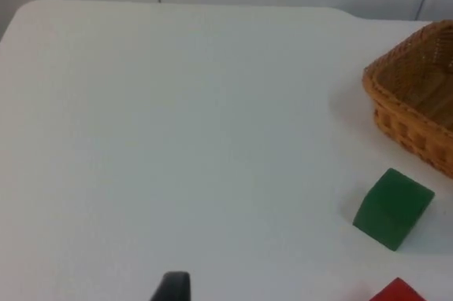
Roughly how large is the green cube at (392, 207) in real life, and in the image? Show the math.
Physical size ~ 6.6 cm
Edge pixels: (372, 237), (411, 179)
Size in pixels = sqrt((411 - 372)**2 + (237 - 179)**2) = 70 px
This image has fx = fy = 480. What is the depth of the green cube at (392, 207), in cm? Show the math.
Distance = focal length * physical size / size in pixels = 480 * 6.6 / 70 = 45.3 cm
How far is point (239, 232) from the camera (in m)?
0.487
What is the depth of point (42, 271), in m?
0.457
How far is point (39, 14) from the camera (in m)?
0.727
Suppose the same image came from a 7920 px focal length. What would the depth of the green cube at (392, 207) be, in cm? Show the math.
Distance = focal length * physical size / size in pixels = 7920 * 6.6 / 70 = 746.7 cm
